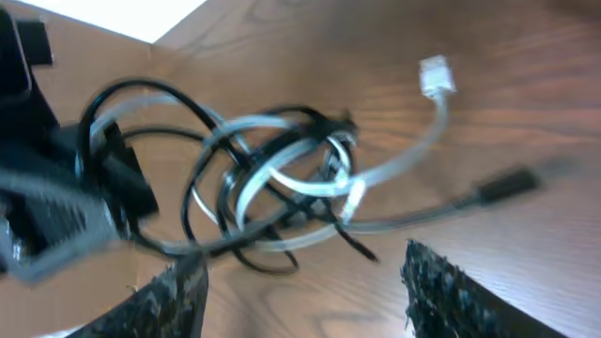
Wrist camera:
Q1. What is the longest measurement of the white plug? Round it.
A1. 0.04 metres

